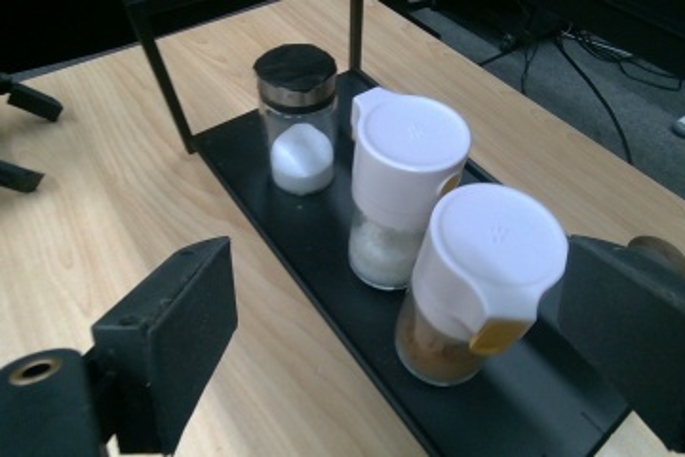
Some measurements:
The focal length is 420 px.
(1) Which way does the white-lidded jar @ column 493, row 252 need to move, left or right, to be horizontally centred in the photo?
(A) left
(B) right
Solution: A
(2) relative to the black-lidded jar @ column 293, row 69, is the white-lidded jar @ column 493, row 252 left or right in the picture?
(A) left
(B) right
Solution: B
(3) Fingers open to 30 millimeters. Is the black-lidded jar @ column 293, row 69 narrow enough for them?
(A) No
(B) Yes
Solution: A
